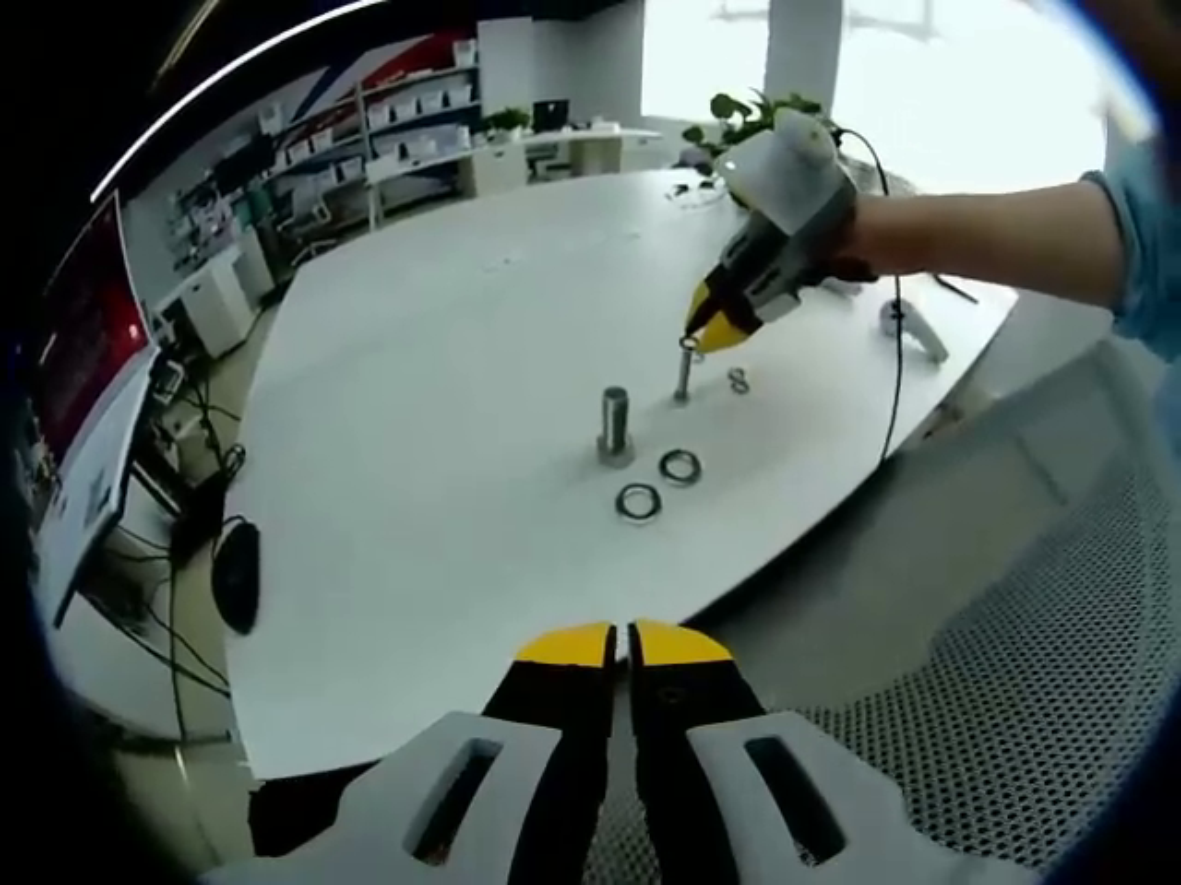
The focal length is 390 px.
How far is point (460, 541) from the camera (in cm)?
28.2
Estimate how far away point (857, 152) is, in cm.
152.4
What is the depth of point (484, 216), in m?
0.805
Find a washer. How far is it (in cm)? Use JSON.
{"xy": [637, 489], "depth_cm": 31.2}
